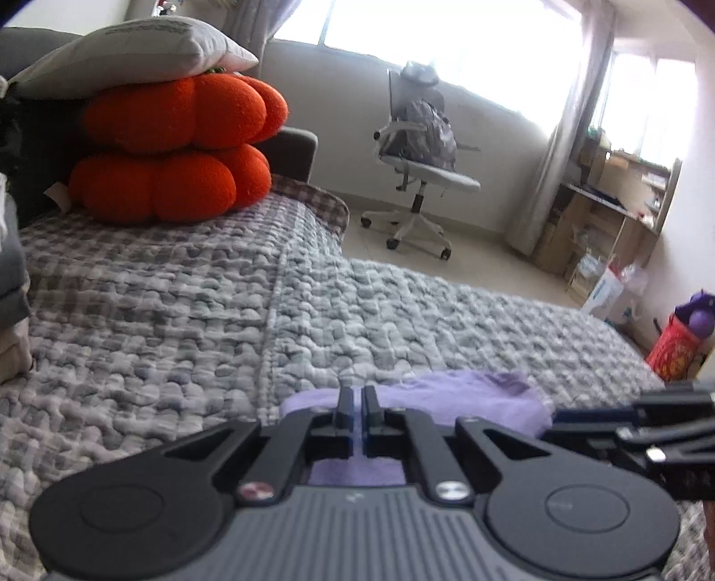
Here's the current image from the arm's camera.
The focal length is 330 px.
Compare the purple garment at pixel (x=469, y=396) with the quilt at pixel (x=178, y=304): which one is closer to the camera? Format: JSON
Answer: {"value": "purple garment"}
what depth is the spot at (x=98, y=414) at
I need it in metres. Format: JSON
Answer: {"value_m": 0.17}
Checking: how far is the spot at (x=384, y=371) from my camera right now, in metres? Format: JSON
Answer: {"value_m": 0.24}
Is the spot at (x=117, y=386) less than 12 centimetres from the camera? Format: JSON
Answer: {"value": false}
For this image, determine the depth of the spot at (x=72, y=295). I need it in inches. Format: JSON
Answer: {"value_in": 9}
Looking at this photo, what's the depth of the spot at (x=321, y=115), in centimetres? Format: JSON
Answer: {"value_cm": 193}
